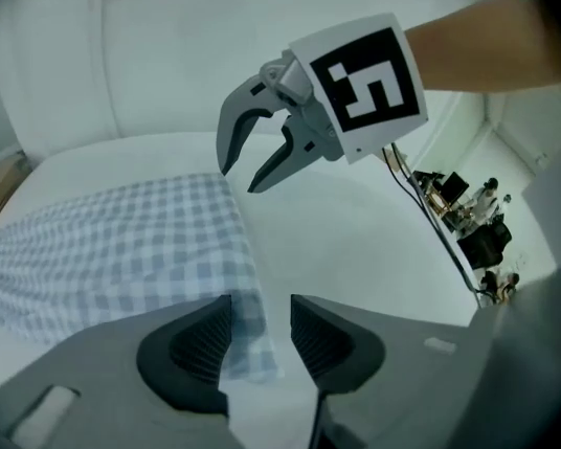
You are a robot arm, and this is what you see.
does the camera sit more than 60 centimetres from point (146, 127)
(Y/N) N.
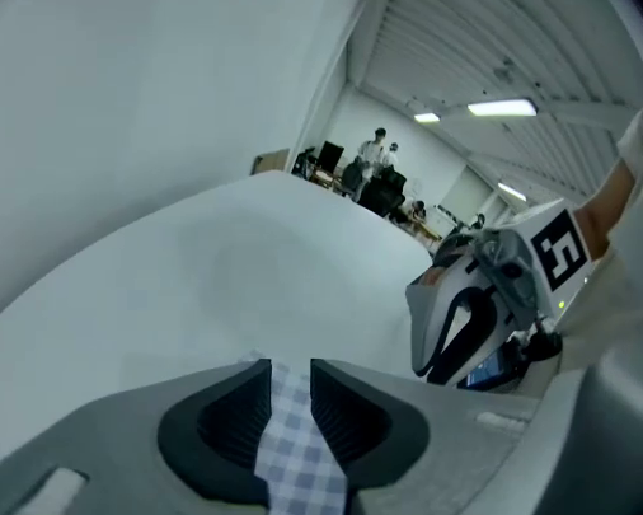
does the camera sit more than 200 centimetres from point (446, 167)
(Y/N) Y.
